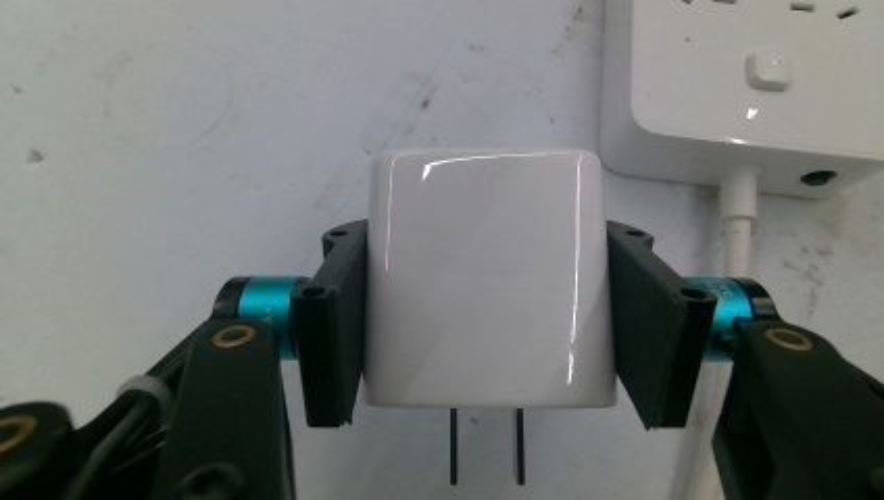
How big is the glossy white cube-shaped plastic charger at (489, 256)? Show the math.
True size ≈ 4.3 cm
Edges: (489, 153), (489, 405)
Apparent size = 405 - 153 = 252 px
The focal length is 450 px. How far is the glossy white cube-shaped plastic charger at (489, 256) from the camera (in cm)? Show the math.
Depth = focal length · true size / apparent size = 450 · 4.3 / 252 = 7.7 cm
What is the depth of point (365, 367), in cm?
7.8
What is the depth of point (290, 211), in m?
0.165
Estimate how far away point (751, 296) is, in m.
0.071
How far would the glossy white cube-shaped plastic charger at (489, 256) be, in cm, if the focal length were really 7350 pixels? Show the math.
Depth = focal length · true size / apparent size = 7350 · 4.3 / 252 = 125.4 cm
